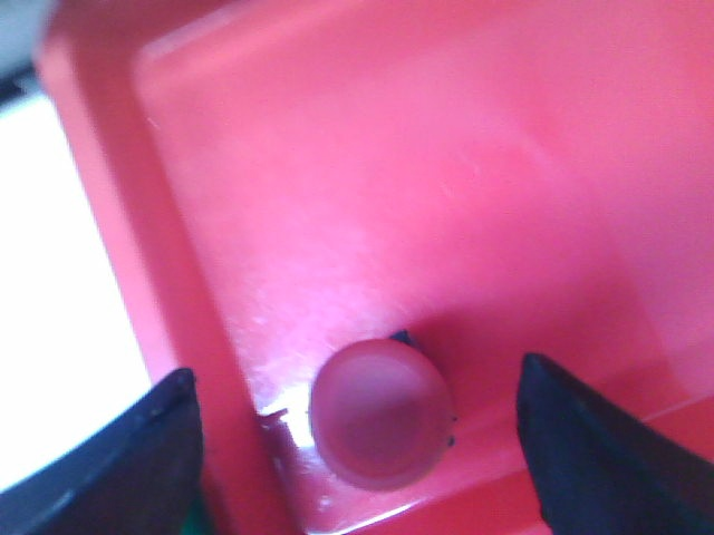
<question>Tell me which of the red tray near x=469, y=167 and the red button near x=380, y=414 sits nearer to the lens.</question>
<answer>The red button is nearer the lens.</answer>
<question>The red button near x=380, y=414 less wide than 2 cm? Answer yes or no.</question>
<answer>No</answer>
